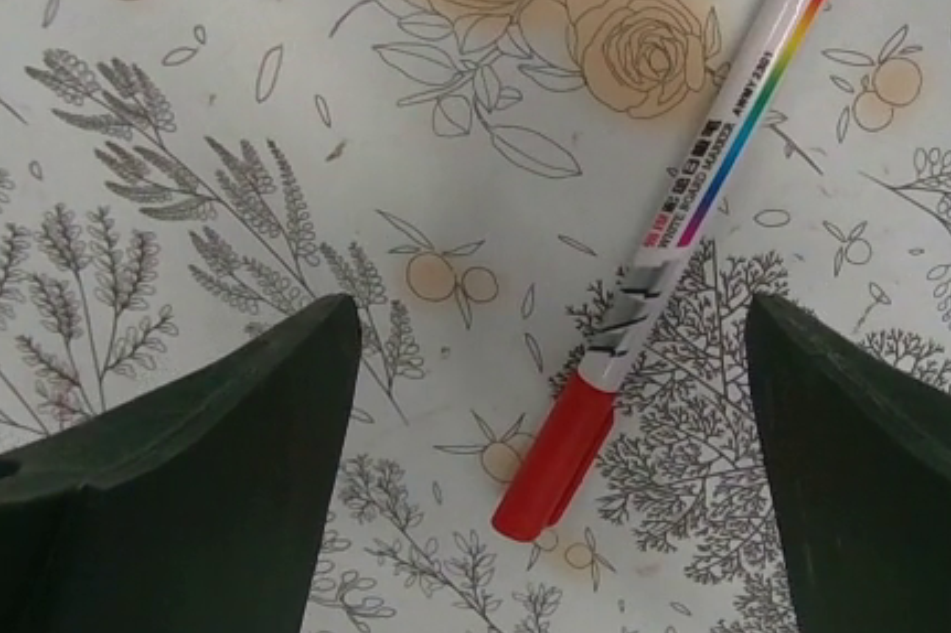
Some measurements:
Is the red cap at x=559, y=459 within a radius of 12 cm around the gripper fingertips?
Yes
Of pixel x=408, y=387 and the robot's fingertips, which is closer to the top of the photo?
The robot's fingertips
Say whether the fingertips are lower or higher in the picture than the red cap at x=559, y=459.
Higher
